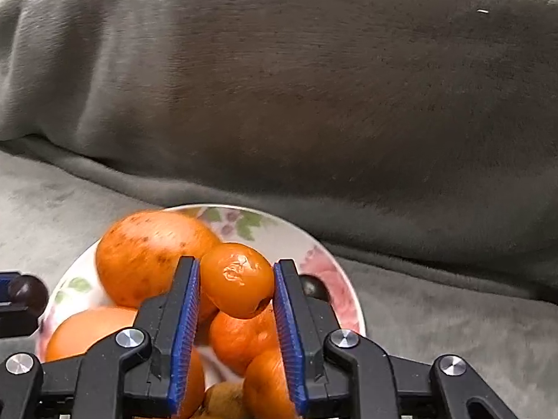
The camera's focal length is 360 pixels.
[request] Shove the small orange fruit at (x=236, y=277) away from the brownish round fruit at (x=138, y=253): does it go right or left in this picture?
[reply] right
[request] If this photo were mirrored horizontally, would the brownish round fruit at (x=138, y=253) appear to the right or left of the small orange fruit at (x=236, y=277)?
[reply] right
